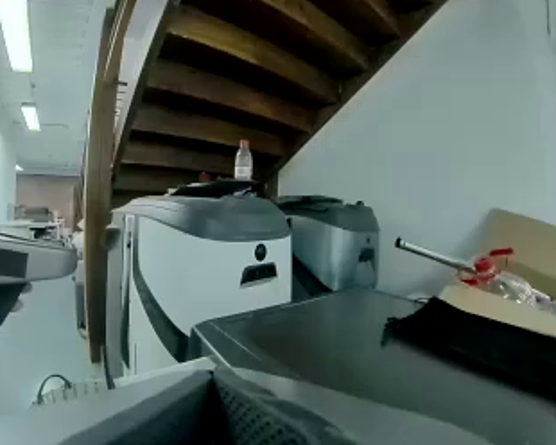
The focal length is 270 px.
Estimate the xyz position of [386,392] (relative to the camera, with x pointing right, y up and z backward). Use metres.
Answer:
(0.134, -0.194, -0.284)

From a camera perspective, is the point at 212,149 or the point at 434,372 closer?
the point at 434,372

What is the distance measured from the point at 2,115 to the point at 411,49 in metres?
4.808

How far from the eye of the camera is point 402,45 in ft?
4.631

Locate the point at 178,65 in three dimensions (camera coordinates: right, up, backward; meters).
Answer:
(-0.455, 0.777, -1.162)

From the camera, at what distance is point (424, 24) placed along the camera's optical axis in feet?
4.290

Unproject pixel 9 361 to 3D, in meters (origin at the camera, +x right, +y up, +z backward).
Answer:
(-1.673, -0.905, -1.080)

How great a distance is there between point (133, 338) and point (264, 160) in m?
1.651

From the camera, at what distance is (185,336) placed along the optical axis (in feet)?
2.207

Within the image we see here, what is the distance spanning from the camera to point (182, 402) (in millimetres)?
78

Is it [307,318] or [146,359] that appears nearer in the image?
[307,318]

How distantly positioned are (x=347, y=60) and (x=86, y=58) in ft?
8.115

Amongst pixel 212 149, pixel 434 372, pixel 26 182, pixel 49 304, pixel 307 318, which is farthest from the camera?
pixel 26 182

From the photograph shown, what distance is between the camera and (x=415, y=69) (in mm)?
1395

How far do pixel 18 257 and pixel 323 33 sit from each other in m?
1.508

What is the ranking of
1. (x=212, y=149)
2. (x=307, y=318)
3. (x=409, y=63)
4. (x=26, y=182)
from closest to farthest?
(x=307, y=318) < (x=409, y=63) < (x=212, y=149) < (x=26, y=182)

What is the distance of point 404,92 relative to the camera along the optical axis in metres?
1.455

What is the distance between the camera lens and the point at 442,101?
133.6 cm

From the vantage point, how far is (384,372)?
330 millimetres

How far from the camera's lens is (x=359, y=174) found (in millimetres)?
1683

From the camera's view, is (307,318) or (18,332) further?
(18,332)

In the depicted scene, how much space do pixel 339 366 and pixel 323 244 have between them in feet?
3.030

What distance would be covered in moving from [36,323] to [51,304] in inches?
19.13
